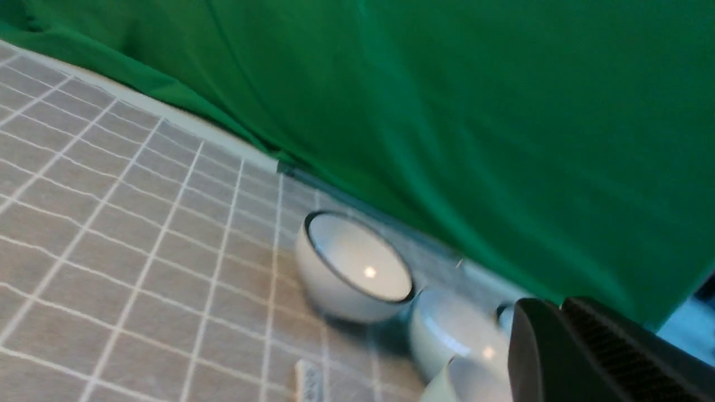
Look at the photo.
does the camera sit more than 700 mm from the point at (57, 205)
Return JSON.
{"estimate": false}
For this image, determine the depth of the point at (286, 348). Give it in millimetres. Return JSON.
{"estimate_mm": 367}
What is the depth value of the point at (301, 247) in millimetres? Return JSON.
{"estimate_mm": 391}
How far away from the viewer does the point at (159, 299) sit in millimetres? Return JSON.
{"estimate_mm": 332}
